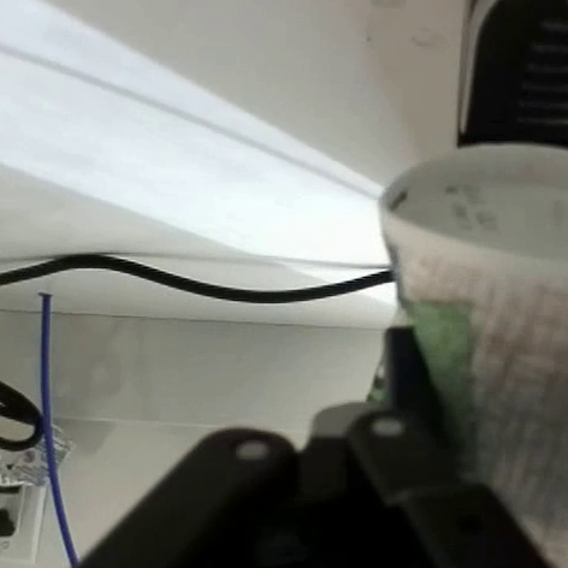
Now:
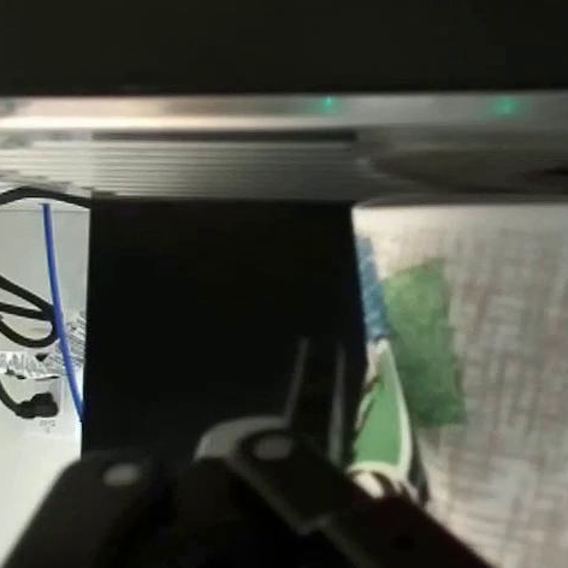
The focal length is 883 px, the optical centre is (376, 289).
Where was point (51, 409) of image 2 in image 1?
[7, 528]
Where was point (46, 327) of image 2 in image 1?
[27, 429]
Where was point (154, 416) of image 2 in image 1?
hidden
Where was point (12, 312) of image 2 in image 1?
out of view
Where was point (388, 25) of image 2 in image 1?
out of view
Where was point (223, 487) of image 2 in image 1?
on the gripper
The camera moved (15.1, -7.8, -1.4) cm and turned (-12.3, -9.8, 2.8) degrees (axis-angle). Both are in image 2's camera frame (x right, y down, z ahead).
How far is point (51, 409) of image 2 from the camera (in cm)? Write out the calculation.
Match in image 1: (7, 528)
Lens distortion: small
Without the rotation = (7, 528) rotated by (12.3, 9.8, -2.8) degrees = (190, 338)
Parallax in x = 190 - 51 = 139 px
Pixels from centre = 190 - 376 = -186 px
Depth = (focal length * move right - pixels from centre * move ahead) / parallax = (883 * 15.1 - (-186) * (-1.4)) / 139 = (13333.3 - 260.4) / 139 = 13072.9 / 139 = 94.0 cm
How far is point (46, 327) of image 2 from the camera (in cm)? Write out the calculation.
Match in image 1: (27, 429)
Lens distortion: small
Without the rotation = (27, 429) rotated by (12.3, 9.8, -2.8) degrees = (198, 248)
Parallax in x = 198 - 46 = 152 px
Pixels from centre = 198 - 376 = -178 px
Depth = (focal length * move right - pixels from centre * move ahead) / parallax = (883 * 15.1 - (-178) * (-1.4)) / 152 = (13333.3 - 249.2) / 152 = 13084.1 / 152 = 86.1 cm
